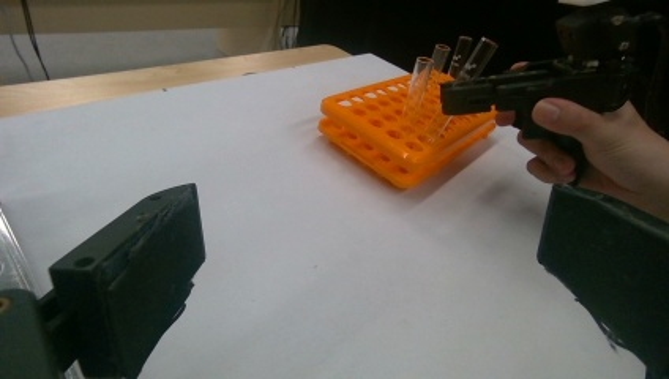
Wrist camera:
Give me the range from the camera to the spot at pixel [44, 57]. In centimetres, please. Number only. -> 122.6
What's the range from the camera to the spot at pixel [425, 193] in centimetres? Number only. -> 34.7
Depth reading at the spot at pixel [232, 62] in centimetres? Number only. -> 53.9
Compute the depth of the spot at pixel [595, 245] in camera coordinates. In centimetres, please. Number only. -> 7.7
